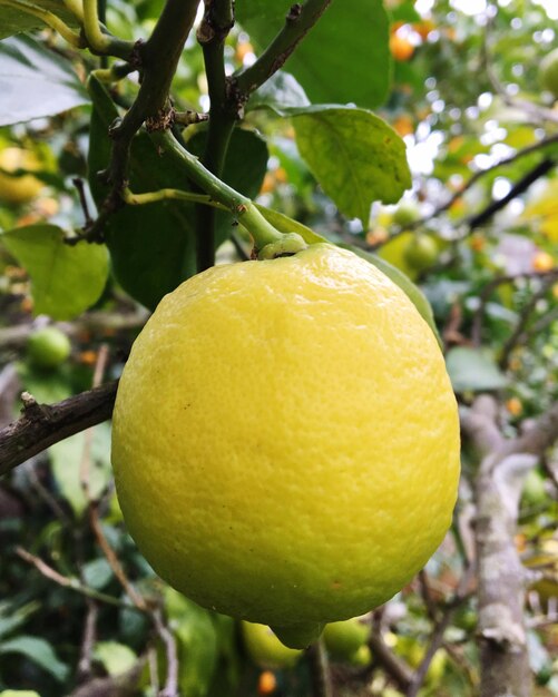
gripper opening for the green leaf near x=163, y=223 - 5cm
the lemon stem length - 5cm
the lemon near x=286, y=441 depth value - 22cm
